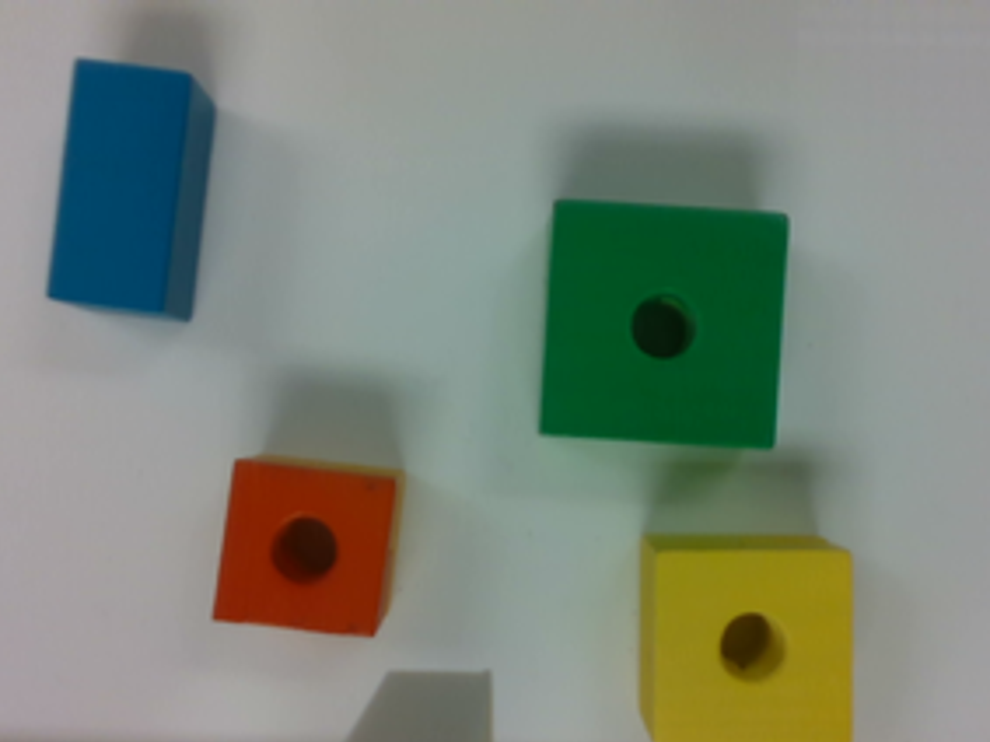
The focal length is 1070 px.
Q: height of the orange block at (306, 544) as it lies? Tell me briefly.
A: Its top is 29 mm up.
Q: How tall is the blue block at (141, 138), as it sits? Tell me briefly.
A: It's 26 mm tall.
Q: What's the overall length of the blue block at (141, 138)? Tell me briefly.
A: Roughly 59 mm.
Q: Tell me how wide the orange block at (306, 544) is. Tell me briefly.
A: Around 39 mm across.
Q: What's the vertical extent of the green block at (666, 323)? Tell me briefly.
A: It stands 31 mm high.
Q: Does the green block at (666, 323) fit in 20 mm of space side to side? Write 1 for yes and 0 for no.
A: 0
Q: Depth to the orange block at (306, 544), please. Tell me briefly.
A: Maybe 279 mm.
